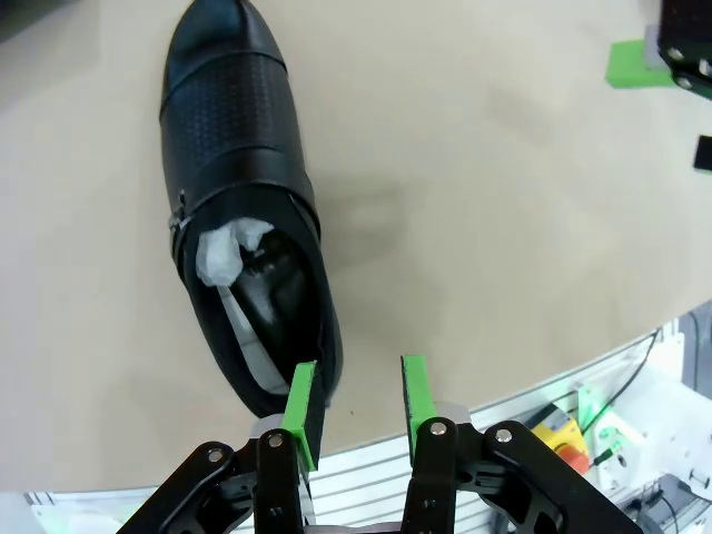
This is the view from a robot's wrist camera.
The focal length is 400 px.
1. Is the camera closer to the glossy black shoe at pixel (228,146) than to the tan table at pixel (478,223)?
yes
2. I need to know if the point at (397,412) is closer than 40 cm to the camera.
yes
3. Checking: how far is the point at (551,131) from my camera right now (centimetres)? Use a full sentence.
From where the picture was taken, the point at (551,131) is about 28.5 cm away.
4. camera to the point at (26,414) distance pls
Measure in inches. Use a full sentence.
Along the camera's viewing axis, the point at (26,414) is 9.9 in out.
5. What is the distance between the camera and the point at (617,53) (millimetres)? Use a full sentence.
The distance between the lens and the point at (617,53) is 126 mm.
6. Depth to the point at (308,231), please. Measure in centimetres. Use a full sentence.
The point at (308,231) appears at a camera distance of 18.2 cm.
